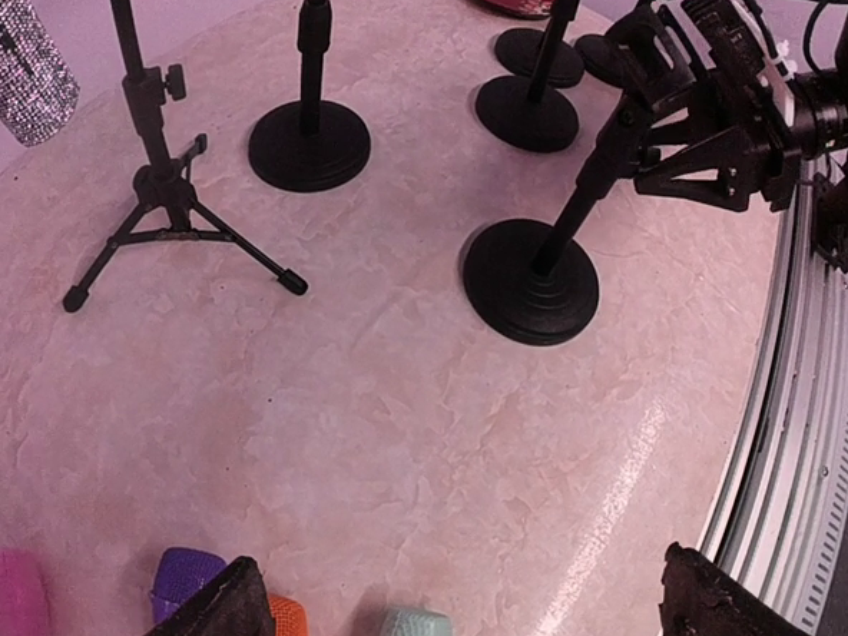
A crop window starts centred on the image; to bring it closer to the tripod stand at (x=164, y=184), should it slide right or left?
left

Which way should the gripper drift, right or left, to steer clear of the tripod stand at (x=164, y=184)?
right

